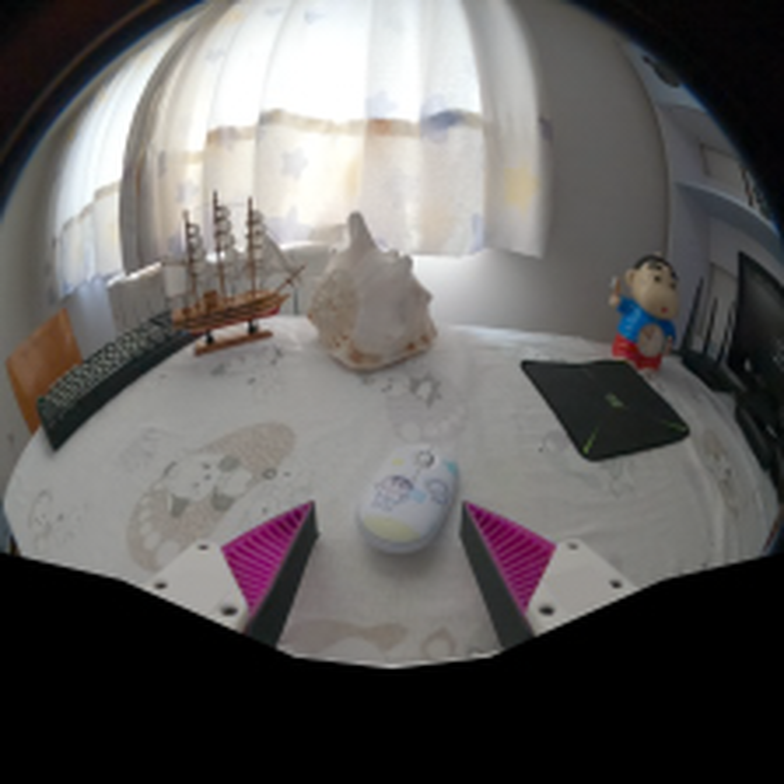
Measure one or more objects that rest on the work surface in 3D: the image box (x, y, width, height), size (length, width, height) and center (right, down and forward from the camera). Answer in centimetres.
white computer mouse: [357, 444, 101, 109]; [9.3, 5.7, 2.6]; [1.4, 7.6, 21.1] cm

